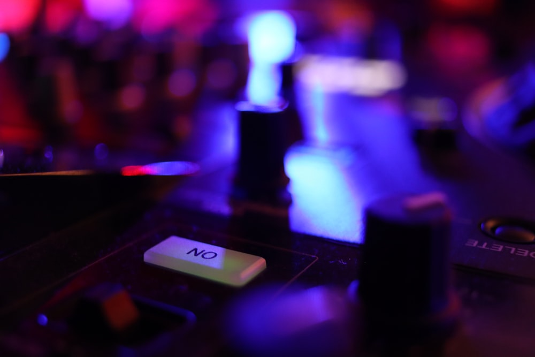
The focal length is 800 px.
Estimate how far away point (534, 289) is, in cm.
9.5
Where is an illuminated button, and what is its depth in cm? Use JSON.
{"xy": [206, 260], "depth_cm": 9.9}
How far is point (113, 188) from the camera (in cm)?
12.2
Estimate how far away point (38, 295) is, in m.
0.092
